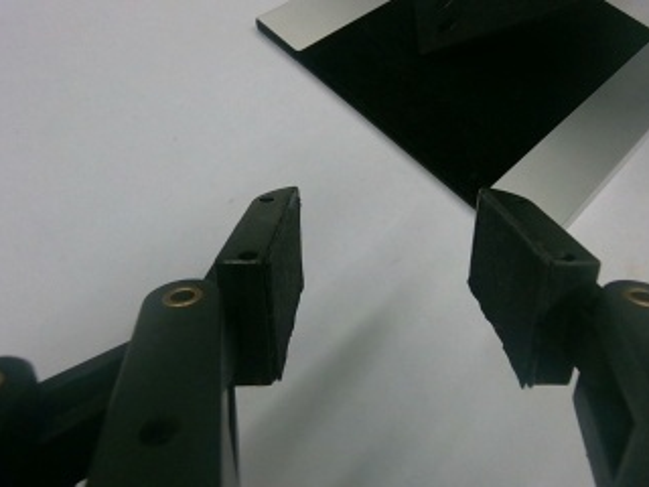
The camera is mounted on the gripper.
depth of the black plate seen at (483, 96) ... 19 cm
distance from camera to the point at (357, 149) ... 18 cm
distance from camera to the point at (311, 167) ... 17 cm
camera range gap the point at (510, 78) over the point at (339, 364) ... 6 cm
